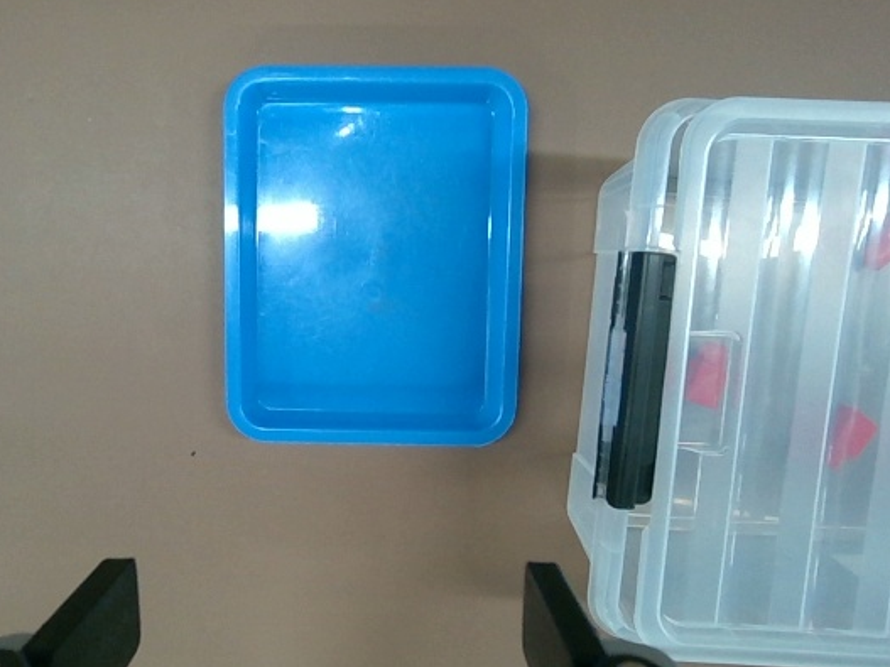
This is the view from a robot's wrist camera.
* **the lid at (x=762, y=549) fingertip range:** 44.7cm
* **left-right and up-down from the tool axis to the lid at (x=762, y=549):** right 30.1cm, down 11.1cm
